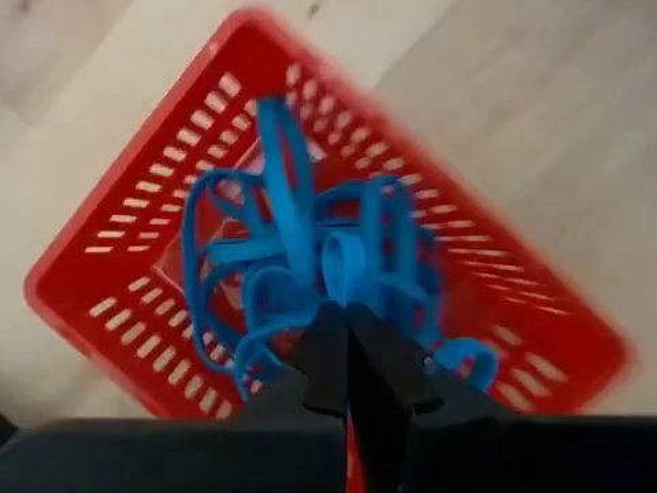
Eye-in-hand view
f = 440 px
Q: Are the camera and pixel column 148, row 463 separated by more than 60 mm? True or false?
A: false
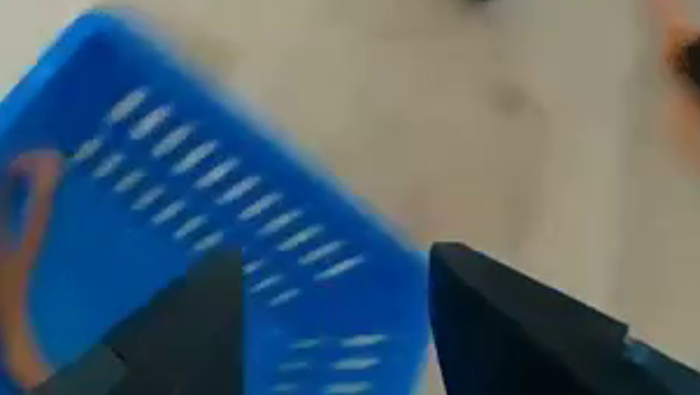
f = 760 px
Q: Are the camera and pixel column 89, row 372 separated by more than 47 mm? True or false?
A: true
